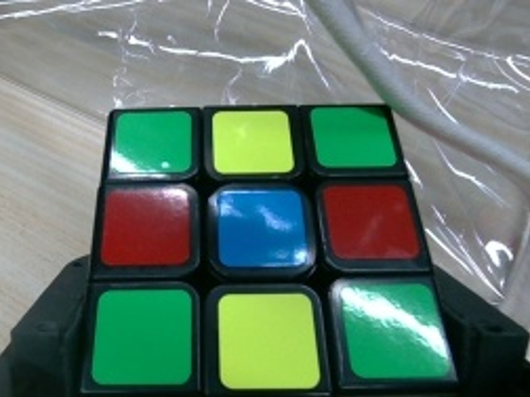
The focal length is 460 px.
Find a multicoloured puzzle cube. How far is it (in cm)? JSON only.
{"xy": [266, 326], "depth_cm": 6.1}
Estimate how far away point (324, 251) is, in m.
0.07
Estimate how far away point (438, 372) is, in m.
0.06
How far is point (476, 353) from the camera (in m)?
0.06
